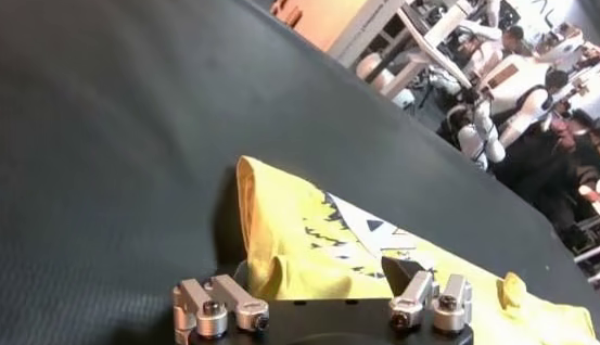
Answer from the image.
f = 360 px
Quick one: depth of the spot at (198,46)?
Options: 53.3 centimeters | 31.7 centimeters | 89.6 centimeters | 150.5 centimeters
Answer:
31.7 centimeters
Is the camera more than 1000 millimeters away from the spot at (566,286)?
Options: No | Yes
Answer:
No
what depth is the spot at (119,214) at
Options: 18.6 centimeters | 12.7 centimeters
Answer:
18.6 centimeters
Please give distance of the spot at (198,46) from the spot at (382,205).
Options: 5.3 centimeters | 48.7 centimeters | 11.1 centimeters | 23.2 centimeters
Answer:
23.2 centimeters
